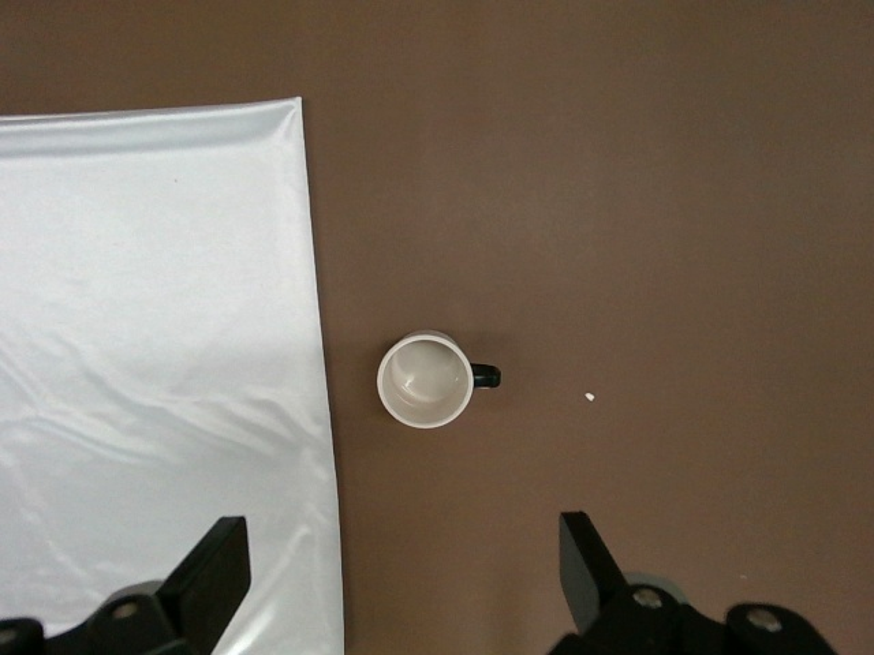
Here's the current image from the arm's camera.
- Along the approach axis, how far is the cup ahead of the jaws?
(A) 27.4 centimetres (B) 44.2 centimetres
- B
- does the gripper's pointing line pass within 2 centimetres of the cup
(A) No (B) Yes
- A
